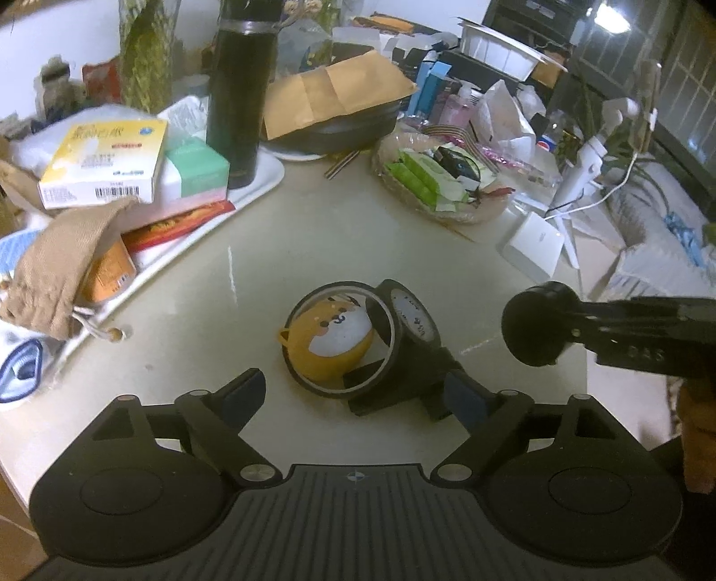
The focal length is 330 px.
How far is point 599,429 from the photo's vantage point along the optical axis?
0.07 metres

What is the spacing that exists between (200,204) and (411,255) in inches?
9.35

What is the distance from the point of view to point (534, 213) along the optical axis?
19.45 inches

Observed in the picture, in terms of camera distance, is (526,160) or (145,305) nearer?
(145,305)

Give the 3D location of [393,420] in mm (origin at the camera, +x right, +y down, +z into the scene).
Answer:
(30, 94, 242)

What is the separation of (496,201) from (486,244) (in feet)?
0.34

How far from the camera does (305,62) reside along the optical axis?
1.670 ft

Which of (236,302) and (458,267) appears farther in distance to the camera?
(458,267)

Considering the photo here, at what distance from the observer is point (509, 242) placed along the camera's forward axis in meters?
0.41

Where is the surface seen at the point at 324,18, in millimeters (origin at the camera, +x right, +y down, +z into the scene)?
(-65, -604, 527)

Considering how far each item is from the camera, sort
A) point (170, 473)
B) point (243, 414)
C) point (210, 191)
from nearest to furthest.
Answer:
point (170, 473) → point (243, 414) → point (210, 191)

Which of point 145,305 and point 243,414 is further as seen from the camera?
point 145,305

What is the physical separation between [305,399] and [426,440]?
0.324ft

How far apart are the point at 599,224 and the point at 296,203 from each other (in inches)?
53.65

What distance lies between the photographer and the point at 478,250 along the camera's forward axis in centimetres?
41.5

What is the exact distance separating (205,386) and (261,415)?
0.154 ft

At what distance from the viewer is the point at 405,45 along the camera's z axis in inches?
21.10

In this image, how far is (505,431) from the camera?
7.1 centimetres

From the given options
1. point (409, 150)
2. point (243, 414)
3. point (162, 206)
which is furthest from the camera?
point (409, 150)

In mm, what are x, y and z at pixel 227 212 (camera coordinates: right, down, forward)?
(-128, -85, 310)

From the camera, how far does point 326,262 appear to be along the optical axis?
1.090ft

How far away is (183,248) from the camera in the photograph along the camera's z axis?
270 mm

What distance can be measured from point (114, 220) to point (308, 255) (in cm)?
19.1
